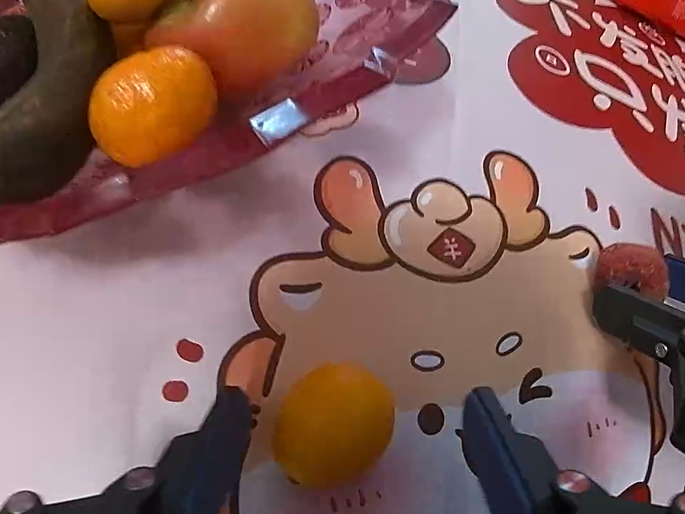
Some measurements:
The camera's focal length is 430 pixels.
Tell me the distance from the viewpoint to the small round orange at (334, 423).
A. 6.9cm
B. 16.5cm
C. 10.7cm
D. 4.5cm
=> C
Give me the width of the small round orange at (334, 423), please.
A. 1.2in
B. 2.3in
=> A
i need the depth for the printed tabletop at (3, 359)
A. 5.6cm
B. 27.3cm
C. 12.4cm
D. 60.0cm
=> C
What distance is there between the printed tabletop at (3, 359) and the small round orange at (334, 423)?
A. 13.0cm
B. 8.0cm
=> A
